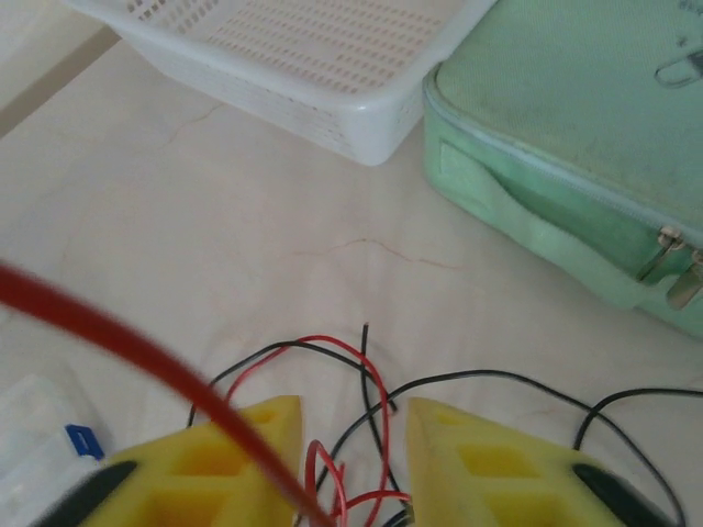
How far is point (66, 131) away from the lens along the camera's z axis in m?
0.436

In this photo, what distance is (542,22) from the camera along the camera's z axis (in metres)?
0.261

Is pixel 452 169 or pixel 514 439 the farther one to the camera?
pixel 452 169

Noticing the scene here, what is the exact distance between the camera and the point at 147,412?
0.284m

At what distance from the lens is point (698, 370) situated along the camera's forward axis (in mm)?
241

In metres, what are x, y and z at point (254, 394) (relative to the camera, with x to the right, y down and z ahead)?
(-0.061, 0.085, 0.278)

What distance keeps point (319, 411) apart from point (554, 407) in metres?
0.138

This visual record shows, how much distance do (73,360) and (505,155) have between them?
1.062 feet

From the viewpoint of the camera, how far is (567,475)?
61 mm

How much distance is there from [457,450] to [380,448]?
0.196 m

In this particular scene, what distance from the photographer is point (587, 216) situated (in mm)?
221

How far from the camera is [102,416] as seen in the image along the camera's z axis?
288 mm

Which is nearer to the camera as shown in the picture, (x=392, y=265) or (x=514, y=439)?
(x=514, y=439)

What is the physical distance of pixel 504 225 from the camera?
0.872ft

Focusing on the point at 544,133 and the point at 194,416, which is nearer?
the point at 544,133

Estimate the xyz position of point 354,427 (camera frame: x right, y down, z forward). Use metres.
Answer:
(0.003, 0.098, 0.257)

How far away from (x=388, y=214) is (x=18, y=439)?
0.296m
